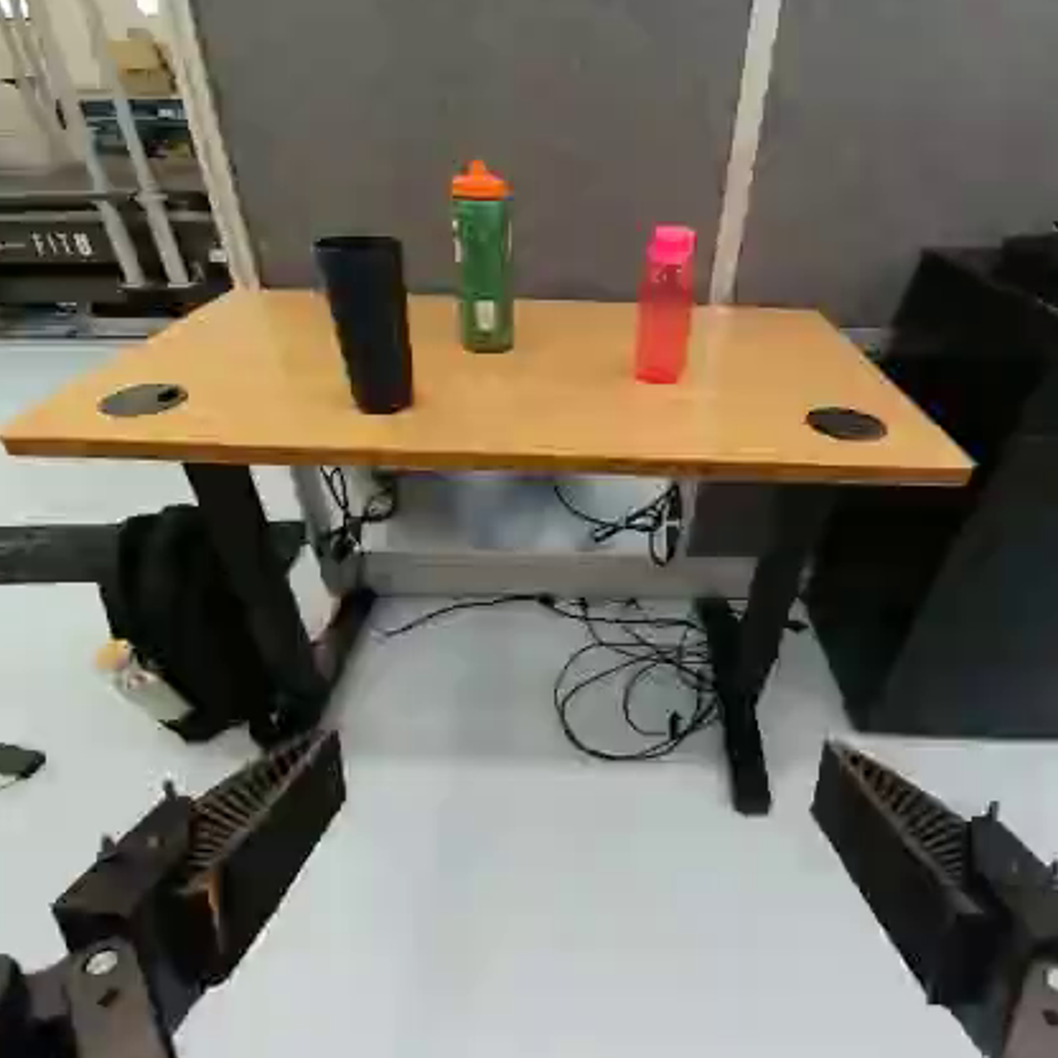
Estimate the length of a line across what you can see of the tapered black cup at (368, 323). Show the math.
Real size ≈ 7.3 cm
Edge pixels: (336, 327), (404, 320)
Apparent size = √((404 − 336)² + (327 − 320)²) = 68 px
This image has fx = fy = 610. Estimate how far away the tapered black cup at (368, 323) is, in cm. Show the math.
Distance from the camera = focal length × real size ÷ apparent size = 610 × 7.3 ÷ 68 = 65.5 cm
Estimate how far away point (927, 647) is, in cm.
107.1
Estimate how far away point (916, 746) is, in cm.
123.5
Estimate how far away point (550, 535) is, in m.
1.511
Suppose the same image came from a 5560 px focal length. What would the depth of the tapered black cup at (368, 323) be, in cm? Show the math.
Distance from the camera = focal length × real size ÷ apparent size = 5560 × 7.3 ÷ 68 = 596.9 cm
